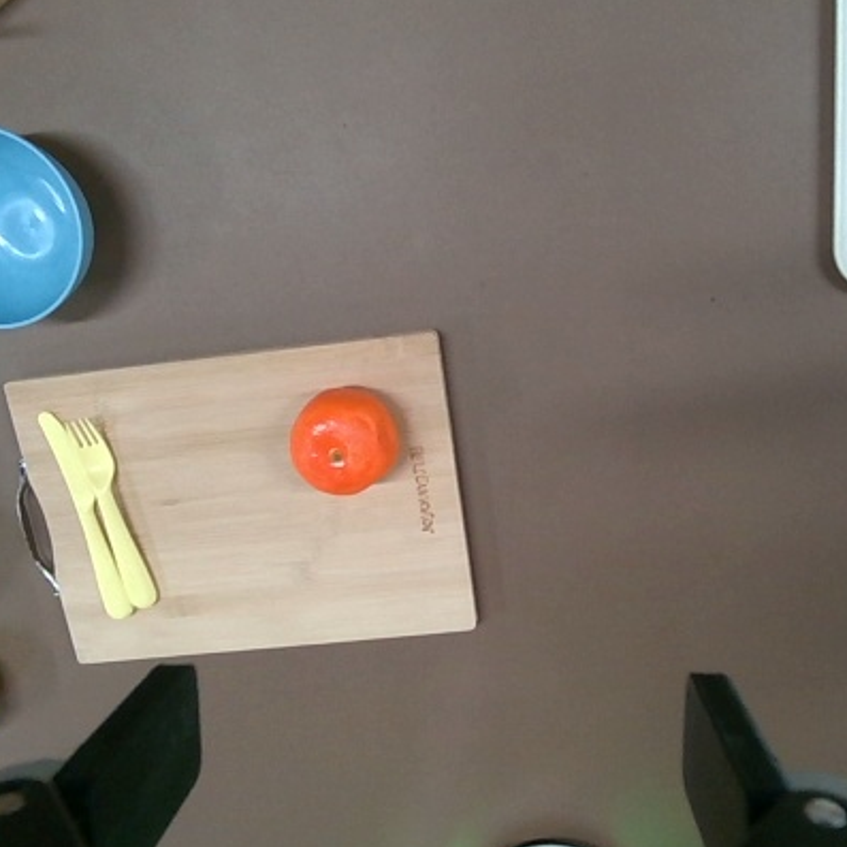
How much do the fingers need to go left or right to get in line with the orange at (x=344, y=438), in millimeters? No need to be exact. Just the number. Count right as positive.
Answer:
-92
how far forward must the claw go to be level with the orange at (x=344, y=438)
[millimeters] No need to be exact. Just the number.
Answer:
398
